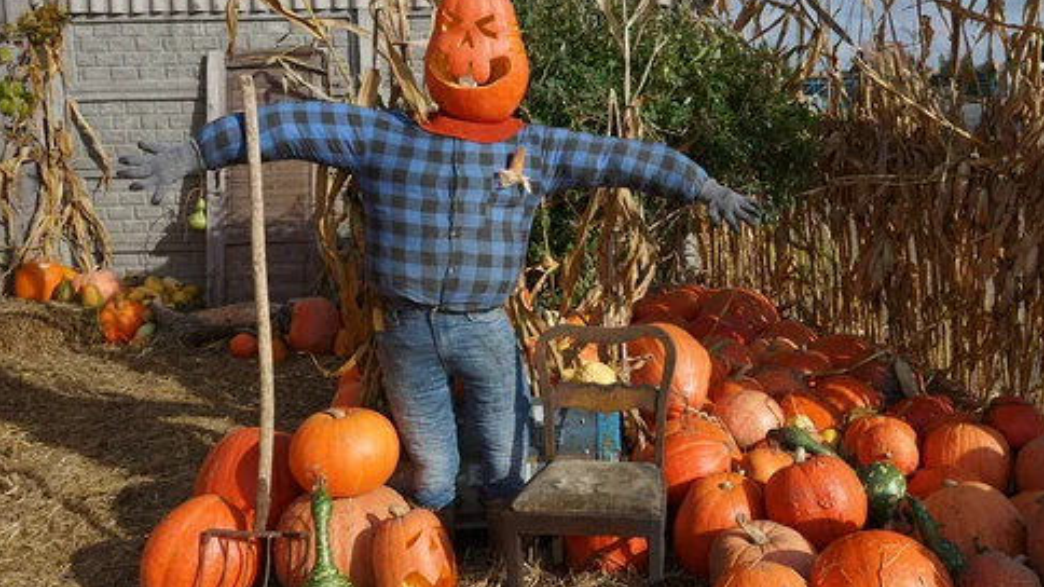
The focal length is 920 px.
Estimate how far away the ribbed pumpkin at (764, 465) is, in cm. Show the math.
Edge pixels: (751, 479), (787, 452)
Physical size ≈ 17.2 cm
Size in the image = √((787 − 751)² + (479 − 452)²) = 45 px
Distance from the camera = focal length × physical size ÷ size in the image = 920 × 17.2 ÷ 45 = 351.6 cm
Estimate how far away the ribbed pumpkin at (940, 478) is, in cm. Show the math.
Edge pixels: (911, 495), (968, 472)
Physical size ≈ 23.7 cm
Size in the image = √((968 − 911)² + (495 − 472)²) = 61 px
Distance from the camera = focal length × physical size ÷ size in the image = 920 × 23.7 ÷ 61 = 357.4 cm
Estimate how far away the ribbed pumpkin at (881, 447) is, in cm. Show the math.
Edge pixels: (842, 444), (918, 444)
Physical size ≈ 30.1 cm
Size in the image = 918 − 842 = 76 px
Distance from the camera = focal length × physical size ÷ size in the image = 920 × 30.1 ÷ 76 = 364.4 cm
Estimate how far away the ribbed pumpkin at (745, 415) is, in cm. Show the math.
Edge pixels: (729, 393), (762, 441)
Physical size ≈ 24.5 cm
Size in the image = √((762 − 729)² + (441 − 393)²) = 58 px
Distance from the camera = focal length × physical size ÷ size in the image = 920 × 24.5 ÷ 58 = 388.6 cm
